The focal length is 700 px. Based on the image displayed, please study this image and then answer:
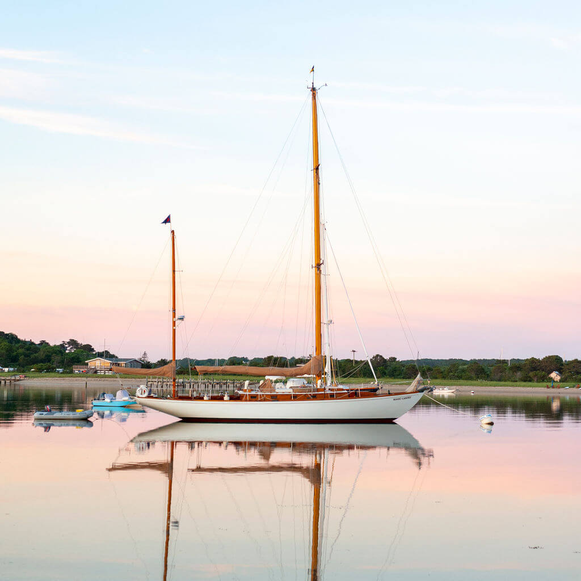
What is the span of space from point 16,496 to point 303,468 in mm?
9527

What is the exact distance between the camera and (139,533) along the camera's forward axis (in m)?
15.6

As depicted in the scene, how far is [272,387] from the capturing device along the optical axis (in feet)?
137

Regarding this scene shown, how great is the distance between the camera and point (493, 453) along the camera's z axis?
30.4 metres

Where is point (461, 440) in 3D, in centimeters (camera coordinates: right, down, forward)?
(882, 771, 3594)

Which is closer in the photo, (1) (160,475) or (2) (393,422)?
(1) (160,475)

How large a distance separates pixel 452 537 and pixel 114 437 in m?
23.5

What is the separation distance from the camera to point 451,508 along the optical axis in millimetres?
18766

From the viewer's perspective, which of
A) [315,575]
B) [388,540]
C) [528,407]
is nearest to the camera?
[315,575]

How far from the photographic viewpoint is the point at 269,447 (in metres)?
30.3

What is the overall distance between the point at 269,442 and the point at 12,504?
1532 centimetres

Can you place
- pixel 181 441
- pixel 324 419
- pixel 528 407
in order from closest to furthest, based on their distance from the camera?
pixel 181 441 < pixel 324 419 < pixel 528 407

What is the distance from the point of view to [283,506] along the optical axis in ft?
60.4

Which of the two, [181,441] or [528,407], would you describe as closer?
[181,441]

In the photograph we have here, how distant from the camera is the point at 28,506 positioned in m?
18.1

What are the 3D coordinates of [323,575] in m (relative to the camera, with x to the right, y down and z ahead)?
(0.61, 5.26, 12.89)

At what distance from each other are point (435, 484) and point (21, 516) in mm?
12323

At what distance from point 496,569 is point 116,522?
870 cm

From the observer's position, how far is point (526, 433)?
3953cm

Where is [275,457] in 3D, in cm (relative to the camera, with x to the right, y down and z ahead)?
(-59, 655, 2742)

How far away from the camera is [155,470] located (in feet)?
79.2

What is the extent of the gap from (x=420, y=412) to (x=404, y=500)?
133ft

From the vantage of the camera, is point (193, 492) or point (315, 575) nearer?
point (315, 575)
